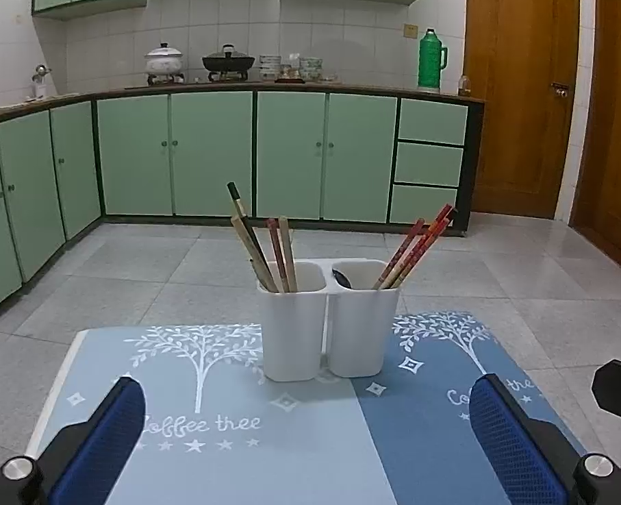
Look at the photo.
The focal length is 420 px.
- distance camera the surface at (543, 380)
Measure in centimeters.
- That's 118.9 cm.
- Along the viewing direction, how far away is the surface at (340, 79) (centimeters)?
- Close to 247.7 cm.
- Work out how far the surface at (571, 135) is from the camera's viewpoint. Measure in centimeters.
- Looks like 252.2 cm.
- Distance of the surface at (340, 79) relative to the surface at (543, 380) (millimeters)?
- I get 2063 mm.
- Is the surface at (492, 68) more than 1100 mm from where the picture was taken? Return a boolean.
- True
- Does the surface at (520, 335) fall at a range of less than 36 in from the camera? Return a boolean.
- False
